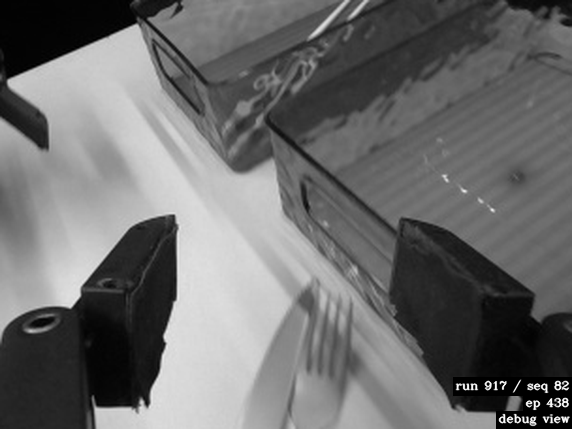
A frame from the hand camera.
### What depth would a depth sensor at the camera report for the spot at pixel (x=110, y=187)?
Somewhere near 30.2 cm.

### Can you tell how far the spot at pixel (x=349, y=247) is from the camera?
It's 20.7 cm away.

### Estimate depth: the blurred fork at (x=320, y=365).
Depth: 20.6 cm.

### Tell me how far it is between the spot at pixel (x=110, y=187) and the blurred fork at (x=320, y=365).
Roughly 20.4 cm in a straight line.

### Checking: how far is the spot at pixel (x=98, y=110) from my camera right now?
The depth is 36.6 cm.

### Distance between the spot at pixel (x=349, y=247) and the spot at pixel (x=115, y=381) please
~15.3 cm

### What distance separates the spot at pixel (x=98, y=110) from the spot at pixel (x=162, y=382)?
Around 26.8 cm, point to point.

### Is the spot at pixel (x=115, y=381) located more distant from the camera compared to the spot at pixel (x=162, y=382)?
No.

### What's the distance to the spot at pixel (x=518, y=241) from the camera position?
Maybe 24.0 cm.

